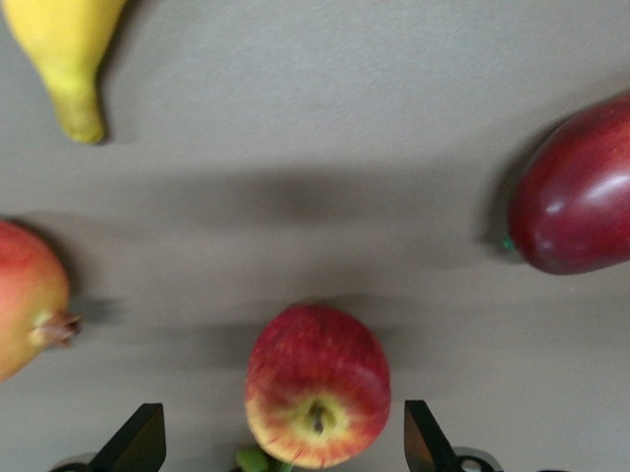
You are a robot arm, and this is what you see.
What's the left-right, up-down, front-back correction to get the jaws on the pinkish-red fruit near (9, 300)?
left 118 millimetres, then up 43 millimetres, then forward 11 millimetres

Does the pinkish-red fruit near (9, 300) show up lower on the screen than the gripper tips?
no

